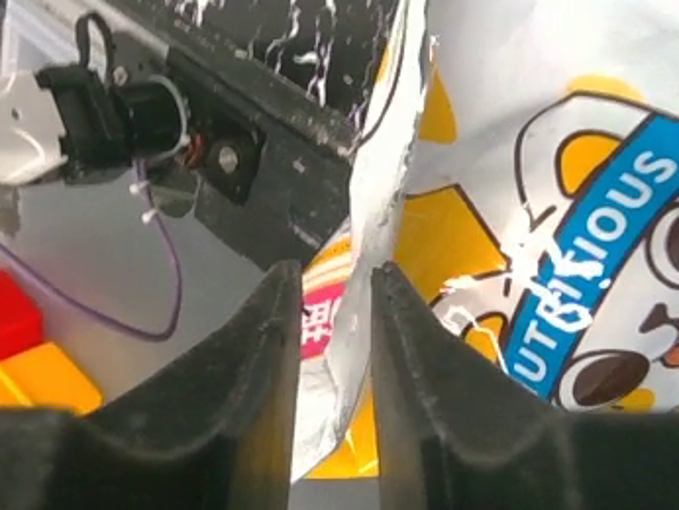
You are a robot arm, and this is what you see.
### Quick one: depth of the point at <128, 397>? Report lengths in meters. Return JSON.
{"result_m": 0.084}

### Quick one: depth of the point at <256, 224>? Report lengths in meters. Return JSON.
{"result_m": 0.613}

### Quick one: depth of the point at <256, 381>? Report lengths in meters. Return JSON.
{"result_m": 0.090}

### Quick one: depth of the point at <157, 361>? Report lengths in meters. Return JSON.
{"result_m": 0.774}

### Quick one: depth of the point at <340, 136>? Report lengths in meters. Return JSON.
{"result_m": 0.527}

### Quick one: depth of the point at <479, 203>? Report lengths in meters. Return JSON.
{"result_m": 0.199}

